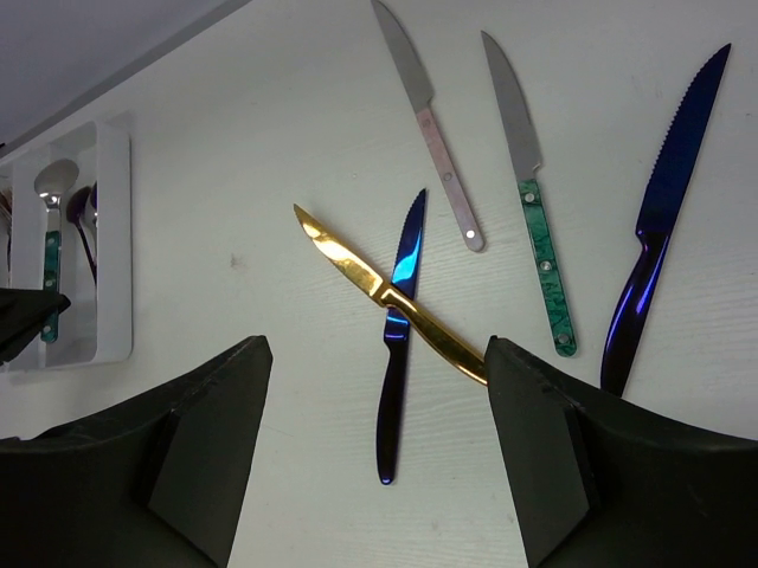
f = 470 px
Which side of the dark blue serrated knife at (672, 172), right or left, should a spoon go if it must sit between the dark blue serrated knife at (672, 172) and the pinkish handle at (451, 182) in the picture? Left
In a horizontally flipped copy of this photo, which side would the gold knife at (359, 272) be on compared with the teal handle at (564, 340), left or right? Right
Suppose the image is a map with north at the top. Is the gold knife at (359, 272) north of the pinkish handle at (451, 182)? No
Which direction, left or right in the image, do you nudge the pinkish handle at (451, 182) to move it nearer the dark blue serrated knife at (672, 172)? Right
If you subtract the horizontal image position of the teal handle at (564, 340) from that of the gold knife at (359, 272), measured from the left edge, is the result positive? No
